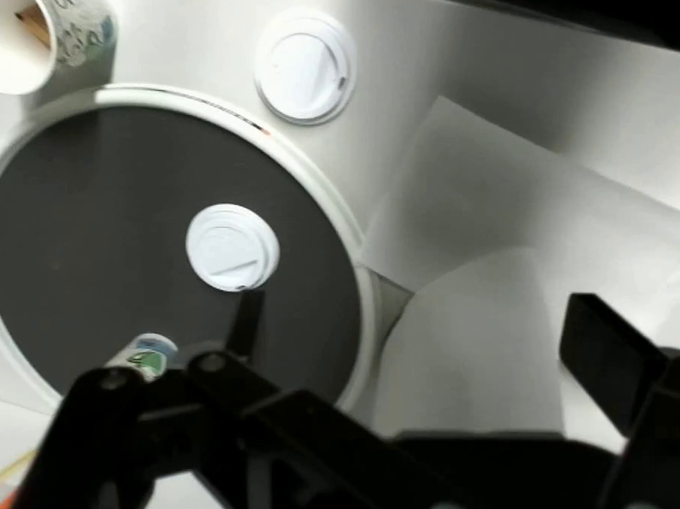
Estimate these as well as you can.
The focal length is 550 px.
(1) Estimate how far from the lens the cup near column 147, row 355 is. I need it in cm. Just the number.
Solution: 55.1
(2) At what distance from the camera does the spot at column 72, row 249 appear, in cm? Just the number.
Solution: 54.9
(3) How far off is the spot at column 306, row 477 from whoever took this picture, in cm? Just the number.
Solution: 8.3
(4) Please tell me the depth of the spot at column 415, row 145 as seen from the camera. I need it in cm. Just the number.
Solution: 47.1
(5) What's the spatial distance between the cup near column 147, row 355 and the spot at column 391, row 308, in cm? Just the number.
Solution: 25.0
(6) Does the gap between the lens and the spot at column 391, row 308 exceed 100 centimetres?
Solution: no
